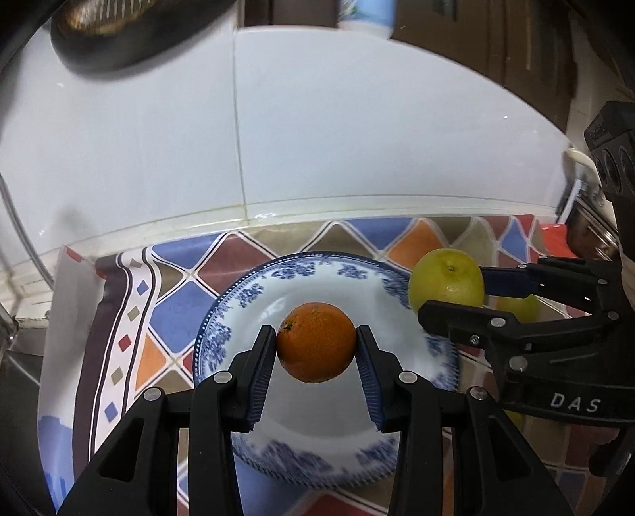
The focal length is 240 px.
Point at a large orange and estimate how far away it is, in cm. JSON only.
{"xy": [316, 341], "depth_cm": 10.1}
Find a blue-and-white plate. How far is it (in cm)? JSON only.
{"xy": [316, 436], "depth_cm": 13.8}
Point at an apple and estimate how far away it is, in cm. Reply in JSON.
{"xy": [446, 274], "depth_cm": 12.0}
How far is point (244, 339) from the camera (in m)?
0.191
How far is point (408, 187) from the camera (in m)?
0.274
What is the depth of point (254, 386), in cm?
7.6
